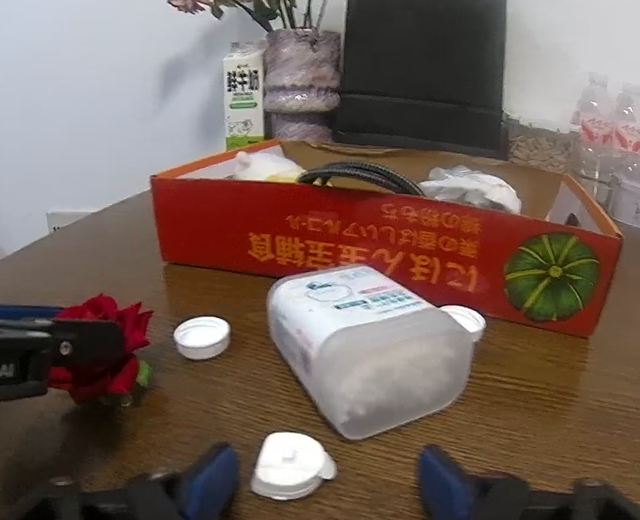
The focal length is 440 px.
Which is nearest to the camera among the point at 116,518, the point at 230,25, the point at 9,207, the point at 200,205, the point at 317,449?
the point at 116,518

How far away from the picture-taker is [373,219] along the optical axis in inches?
10.68

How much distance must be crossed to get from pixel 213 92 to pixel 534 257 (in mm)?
825

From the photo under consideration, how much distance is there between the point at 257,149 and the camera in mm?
477

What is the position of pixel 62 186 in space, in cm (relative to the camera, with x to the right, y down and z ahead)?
(-76.3, -25.3, 116.8)

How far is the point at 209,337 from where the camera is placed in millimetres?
231

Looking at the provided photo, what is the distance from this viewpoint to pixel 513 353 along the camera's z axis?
0.765 ft

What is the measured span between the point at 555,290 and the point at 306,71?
0.575 m

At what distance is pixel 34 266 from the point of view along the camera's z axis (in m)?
0.372

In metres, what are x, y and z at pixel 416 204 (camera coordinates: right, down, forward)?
(0.056, -0.034, 0.257)

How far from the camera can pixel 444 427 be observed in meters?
0.180

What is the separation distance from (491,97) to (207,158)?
17.11 inches

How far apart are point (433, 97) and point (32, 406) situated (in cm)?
63.9

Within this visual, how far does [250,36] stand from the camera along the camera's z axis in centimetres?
82.3

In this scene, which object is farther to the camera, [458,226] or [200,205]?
[200,205]

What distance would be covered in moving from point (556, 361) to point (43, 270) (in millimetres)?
423

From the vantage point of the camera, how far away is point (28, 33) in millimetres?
1018

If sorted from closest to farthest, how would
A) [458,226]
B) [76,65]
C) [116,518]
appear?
1. [116,518]
2. [458,226]
3. [76,65]

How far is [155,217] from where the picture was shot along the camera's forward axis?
335 mm

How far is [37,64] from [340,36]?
0.972m

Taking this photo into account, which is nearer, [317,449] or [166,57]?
[317,449]

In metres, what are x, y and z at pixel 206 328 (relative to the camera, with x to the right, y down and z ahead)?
(-0.063, 0.037, 0.240)

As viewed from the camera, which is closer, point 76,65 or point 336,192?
point 336,192
